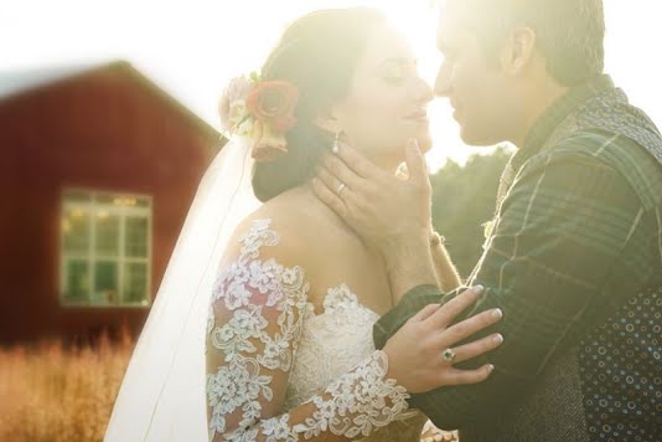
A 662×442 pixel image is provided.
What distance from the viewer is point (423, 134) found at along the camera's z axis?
3317mm

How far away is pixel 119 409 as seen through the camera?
391 cm

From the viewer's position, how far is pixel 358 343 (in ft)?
9.82

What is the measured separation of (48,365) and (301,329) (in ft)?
25.2

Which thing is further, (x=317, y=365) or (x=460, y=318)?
(x=317, y=365)

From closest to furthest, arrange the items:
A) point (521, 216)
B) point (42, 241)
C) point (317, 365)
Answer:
point (521, 216), point (317, 365), point (42, 241)

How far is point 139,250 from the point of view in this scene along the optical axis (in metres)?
19.0

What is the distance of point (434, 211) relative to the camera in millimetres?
4761

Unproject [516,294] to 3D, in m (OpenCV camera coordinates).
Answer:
(0.41, 0.16, 2.35)

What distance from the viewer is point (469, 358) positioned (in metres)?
2.37

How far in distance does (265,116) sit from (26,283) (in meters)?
15.0

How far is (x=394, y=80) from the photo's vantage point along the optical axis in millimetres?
3328

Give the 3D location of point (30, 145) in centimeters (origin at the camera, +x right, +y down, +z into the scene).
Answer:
(-515, -128, 1793)

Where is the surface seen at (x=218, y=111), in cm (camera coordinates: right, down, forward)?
(-40, -39, 373)

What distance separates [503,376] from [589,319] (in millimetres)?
229

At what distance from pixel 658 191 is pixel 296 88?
1294 mm

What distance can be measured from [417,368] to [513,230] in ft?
1.29

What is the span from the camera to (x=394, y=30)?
11.2 ft

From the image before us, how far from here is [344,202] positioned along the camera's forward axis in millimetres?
2962

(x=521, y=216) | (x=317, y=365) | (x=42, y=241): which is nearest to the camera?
(x=521, y=216)

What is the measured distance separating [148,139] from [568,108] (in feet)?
58.2

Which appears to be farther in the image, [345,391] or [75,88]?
[75,88]

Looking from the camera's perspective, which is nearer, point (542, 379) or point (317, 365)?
point (542, 379)
